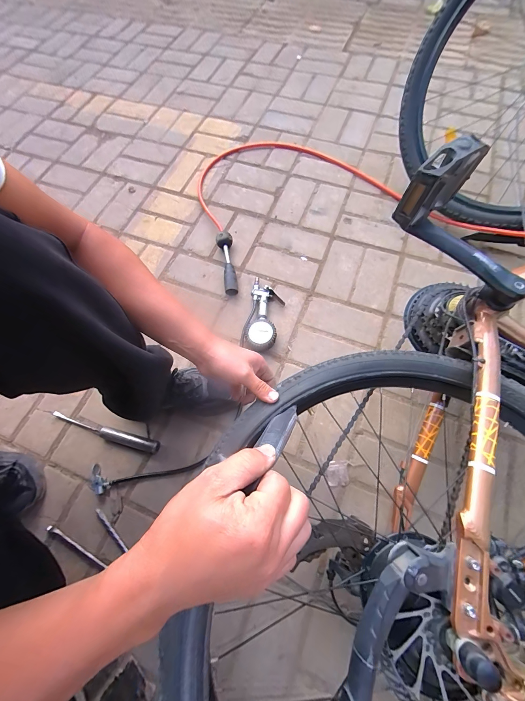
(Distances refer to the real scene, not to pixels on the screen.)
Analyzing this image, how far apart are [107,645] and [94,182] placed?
1.133 metres

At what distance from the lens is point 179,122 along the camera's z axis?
97.3cm

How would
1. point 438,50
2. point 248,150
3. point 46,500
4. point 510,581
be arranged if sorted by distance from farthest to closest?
point 248,150 > point 438,50 > point 46,500 > point 510,581

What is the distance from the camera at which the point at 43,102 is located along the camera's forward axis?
1.084 m

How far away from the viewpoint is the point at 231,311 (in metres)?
0.693

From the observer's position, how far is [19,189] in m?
0.264

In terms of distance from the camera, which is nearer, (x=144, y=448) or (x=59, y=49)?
(x=144, y=448)

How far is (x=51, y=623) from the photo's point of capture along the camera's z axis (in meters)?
0.161

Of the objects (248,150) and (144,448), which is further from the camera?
(248,150)

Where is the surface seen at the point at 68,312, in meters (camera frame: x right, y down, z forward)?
(-0.167, -0.033, 0.229)

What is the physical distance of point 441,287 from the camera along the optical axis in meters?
0.517

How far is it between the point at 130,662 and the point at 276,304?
28.19 inches

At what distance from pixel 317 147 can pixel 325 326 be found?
68.5 centimetres

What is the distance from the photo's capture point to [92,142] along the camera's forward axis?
3.139 ft

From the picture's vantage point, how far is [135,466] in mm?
558

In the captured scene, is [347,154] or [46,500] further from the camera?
[347,154]

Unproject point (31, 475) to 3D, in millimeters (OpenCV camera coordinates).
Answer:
(-471, 254, 544)

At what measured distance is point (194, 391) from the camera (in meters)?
0.538

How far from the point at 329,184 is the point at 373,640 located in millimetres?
996

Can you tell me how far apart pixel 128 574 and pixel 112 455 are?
0.481m

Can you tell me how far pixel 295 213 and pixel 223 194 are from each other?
0.782 feet

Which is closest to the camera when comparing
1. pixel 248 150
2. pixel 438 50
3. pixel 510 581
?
pixel 510 581

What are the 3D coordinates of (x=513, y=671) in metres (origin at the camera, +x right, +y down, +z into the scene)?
(0.230, 0.294, 0.244)
